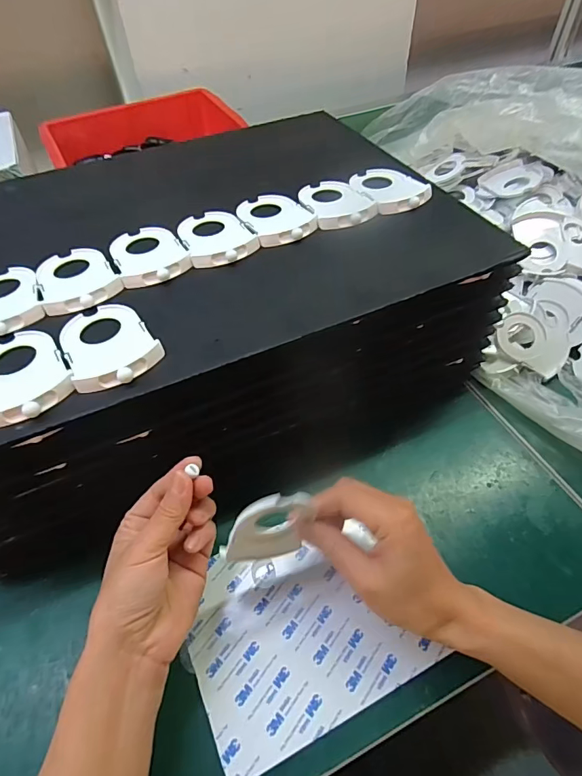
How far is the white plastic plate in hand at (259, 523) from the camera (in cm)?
28.7
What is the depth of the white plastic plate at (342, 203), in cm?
41.1
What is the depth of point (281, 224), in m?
0.394
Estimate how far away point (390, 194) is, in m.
0.417
